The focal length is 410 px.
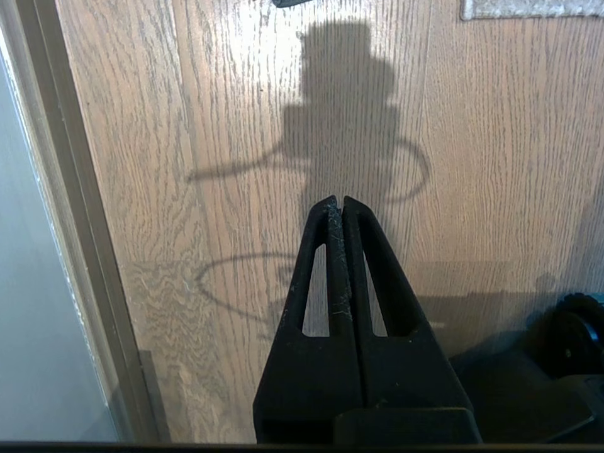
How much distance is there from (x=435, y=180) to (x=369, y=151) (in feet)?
0.278

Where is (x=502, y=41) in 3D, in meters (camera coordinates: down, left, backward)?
(-0.185, -0.202, -0.410)

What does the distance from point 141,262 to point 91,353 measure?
0.404 feet

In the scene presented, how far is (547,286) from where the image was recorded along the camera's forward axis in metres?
0.522

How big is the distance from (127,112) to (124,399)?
37.8 centimetres

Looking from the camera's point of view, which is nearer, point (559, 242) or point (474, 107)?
point (474, 107)

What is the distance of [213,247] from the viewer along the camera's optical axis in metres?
0.515

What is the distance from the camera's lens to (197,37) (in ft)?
1.368

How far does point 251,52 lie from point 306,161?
127 millimetres

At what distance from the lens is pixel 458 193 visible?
0.477 m

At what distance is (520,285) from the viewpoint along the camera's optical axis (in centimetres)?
52.3

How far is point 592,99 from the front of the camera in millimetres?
429

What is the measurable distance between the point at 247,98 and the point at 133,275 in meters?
0.273

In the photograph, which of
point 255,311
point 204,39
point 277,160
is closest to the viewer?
point 204,39

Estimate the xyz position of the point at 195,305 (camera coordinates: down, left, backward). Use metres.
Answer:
(0.106, 0.142, -0.551)

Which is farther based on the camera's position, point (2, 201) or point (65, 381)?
point (65, 381)

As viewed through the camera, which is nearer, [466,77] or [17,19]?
[17,19]

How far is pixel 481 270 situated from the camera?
517 mm

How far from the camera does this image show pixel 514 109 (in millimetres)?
437

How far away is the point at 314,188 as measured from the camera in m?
0.480

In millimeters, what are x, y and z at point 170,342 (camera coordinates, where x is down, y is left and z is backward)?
(164, 185, -578)

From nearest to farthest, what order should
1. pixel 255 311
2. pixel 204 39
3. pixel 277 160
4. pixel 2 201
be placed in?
pixel 2 201 < pixel 204 39 < pixel 277 160 < pixel 255 311

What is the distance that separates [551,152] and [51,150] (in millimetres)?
527
